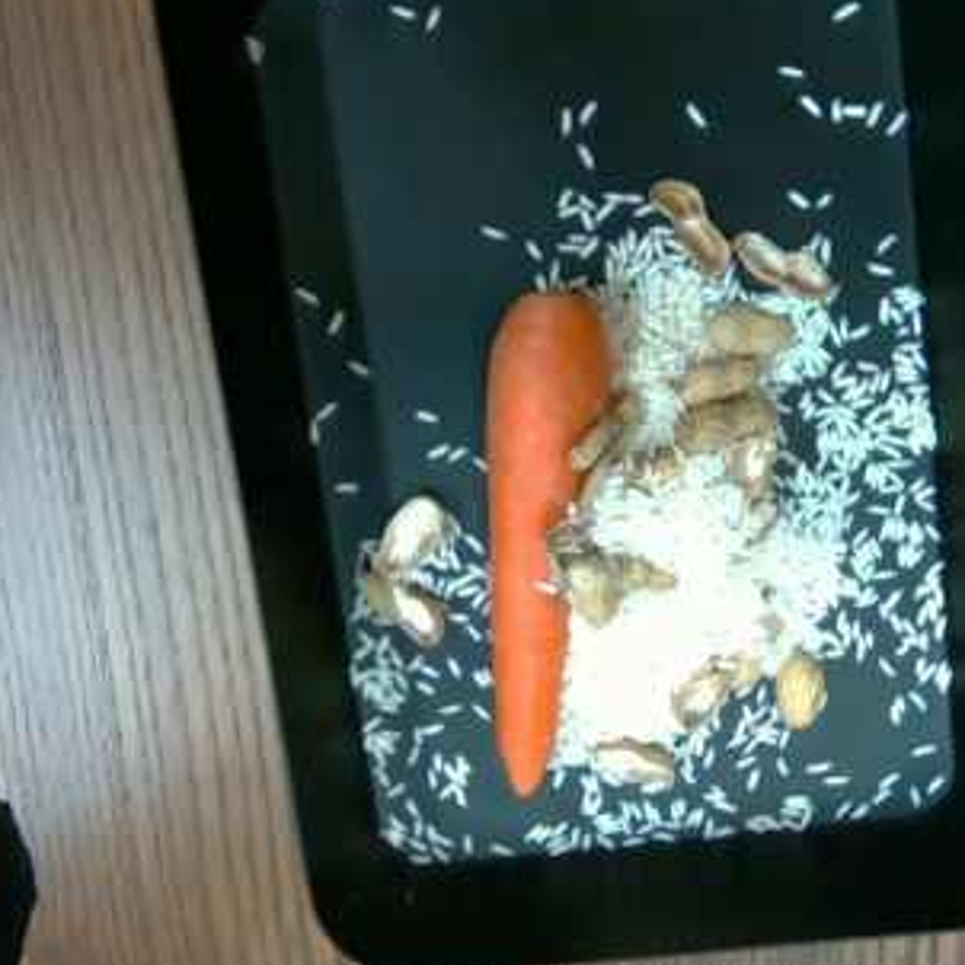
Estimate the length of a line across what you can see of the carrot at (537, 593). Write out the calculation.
Real span ≈ 13.7 cm
Endpoints: (526, 794), (554, 296)
Span in pixels = sqrt((554 - 526)^2 + (794 - 296)^2) = 499 px
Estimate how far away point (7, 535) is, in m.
0.299
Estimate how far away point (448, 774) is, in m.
0.301
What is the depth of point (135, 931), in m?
0.317
